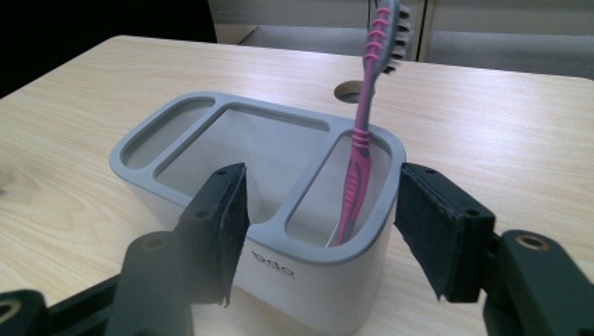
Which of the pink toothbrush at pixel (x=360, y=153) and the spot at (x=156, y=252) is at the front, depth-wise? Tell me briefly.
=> Closer: the spot at (x=156, y=252)
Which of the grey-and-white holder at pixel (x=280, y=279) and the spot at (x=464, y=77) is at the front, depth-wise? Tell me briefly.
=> Closer: the grey-and-white holder at pixel (x=280, y=279)
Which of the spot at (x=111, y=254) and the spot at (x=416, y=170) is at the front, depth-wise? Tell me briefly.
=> Closer: the spot at (x=416, y=170)
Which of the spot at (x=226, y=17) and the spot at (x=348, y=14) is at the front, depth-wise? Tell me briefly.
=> Closer: the spot at (x=348, y=14)
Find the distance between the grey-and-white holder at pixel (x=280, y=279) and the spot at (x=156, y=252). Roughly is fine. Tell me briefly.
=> It's about 9 cm.
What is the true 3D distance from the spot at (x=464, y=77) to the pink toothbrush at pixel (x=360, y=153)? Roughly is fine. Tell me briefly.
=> Best guess: 29 cm.
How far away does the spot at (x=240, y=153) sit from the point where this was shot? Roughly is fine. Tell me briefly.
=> The spot at (x=240, y=153) sits about 22 cm away.
